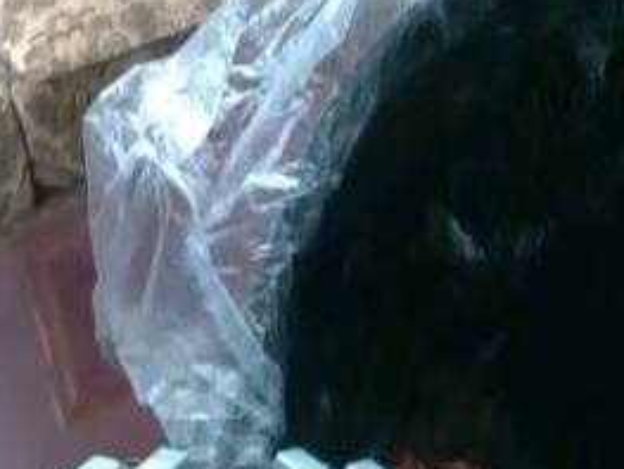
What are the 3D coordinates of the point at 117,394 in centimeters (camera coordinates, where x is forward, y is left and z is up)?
(70.8, 18.3, -11.2)

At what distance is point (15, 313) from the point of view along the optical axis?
780 mm

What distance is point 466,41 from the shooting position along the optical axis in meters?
0.262

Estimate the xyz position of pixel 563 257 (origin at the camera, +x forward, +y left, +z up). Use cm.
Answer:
(32.6, -9.7, -0.6)

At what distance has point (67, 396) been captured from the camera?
0.708 meters

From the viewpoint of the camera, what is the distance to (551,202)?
1.033ft

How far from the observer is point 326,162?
214 mm

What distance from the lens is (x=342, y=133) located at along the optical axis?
0.219 meters

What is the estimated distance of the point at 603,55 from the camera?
0.289 m

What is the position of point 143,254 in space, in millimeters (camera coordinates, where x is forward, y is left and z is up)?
(223, 50, -4)

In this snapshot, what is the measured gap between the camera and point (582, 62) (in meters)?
0.289

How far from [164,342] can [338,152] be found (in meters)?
0.063

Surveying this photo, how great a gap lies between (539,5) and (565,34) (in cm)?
1.6

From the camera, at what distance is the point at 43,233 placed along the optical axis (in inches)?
33.60
